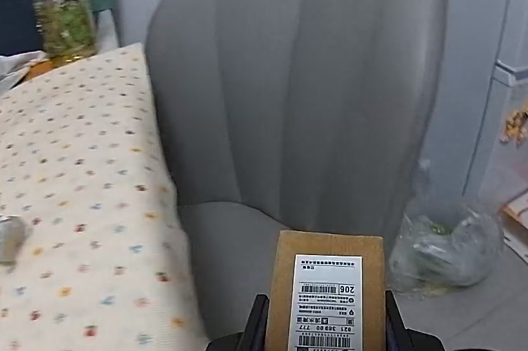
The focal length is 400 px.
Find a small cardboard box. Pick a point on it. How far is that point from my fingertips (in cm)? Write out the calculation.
Where the fingertips would meet: at (320, 308), depth ~ 13.1 cm
Small cardboard box: at (326, 314), depth ~ 10.3 cm
Ahead = object depth - fingertip depth = 10.3 - 13.1 = -2.8 cm
Right of the fingertips ~ 0.2 cm
Down from the fingertips ~ -0.6 cm
Straight-line distance = sqrt(ahead**2 + right**2 + down**2) = sqrt((-2.8)**2 + 0.2**2 + (-0.6)**2) = 2.9 cm
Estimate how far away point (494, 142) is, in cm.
91.9
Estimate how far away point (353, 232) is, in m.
0.481
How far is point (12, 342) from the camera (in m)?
0.174
